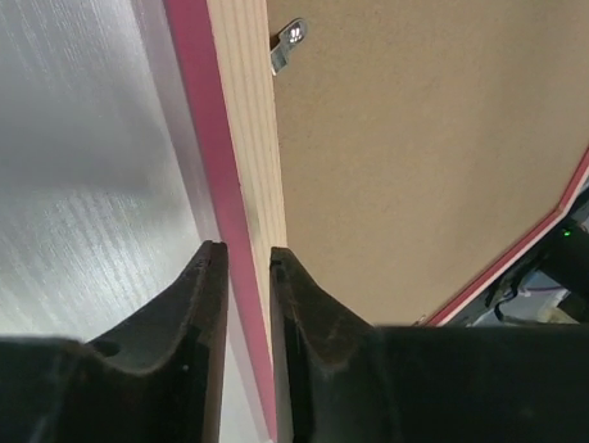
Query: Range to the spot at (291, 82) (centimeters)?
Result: I'd estimate 14.4 cm.
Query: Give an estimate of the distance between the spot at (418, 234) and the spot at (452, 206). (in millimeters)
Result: About 27 mm apart.
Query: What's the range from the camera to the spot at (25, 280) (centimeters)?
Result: That's 13.2 cm.
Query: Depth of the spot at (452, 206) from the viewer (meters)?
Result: I'd estimate 0.291 m.
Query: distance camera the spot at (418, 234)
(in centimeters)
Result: It's 28.3 cm away.
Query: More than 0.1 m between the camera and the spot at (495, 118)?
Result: Yes.
